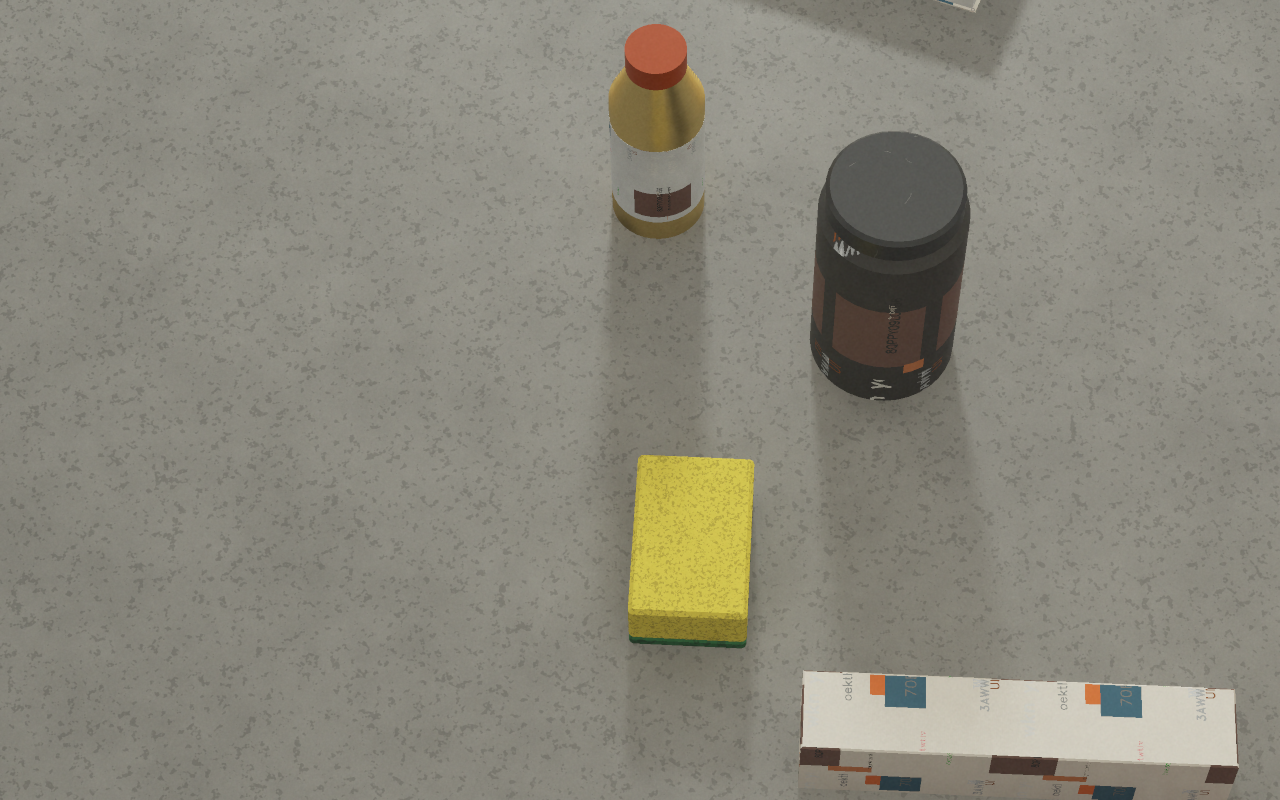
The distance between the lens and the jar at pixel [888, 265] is 1.40 m.
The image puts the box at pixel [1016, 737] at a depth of 1.36 m.
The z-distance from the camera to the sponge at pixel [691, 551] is 1.42 m.
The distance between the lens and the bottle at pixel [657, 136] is 1.48 m.
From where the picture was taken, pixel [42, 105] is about 1.60 m away.
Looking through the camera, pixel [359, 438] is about 1.50 m away.
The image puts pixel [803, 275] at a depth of 1.54 m.
